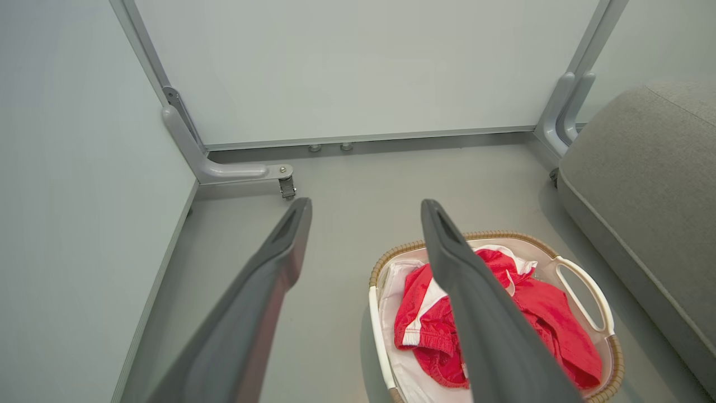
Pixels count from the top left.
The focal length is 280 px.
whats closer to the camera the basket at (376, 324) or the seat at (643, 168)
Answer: The basket
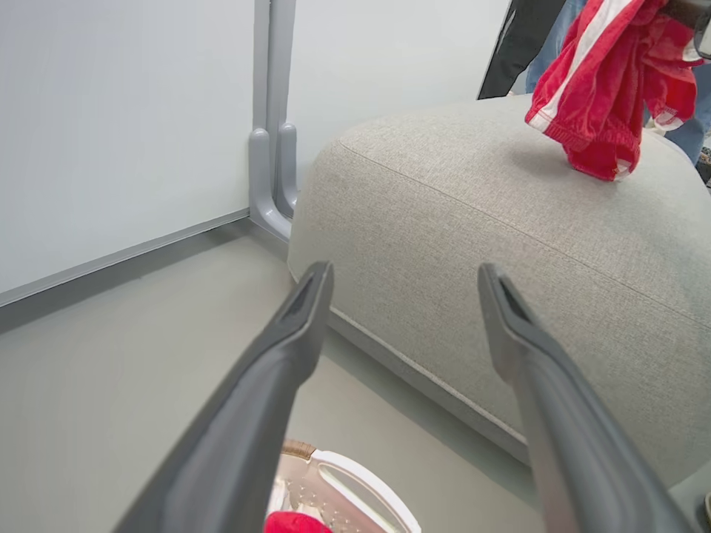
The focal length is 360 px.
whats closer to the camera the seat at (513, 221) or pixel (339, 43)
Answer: The seat at (513, 221)
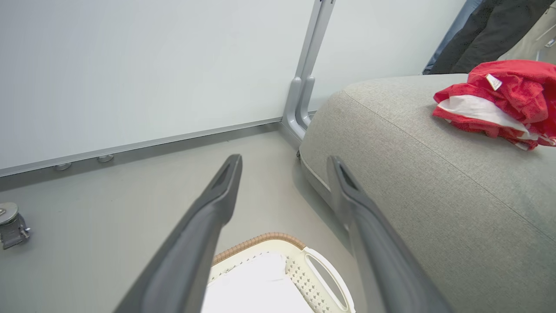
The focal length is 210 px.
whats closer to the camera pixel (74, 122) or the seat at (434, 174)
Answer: The seat at (434, 174)
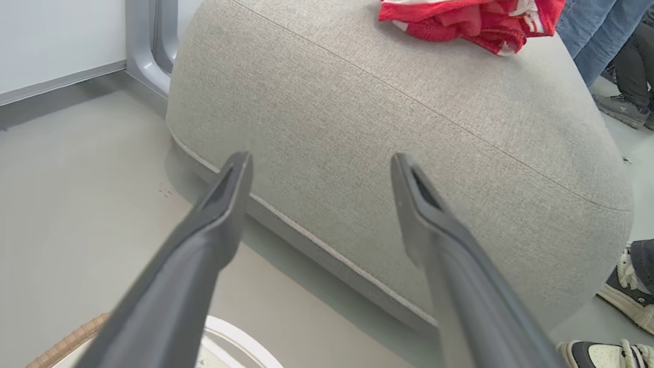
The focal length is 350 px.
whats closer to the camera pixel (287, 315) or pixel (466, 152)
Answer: Pixel (466, 152)
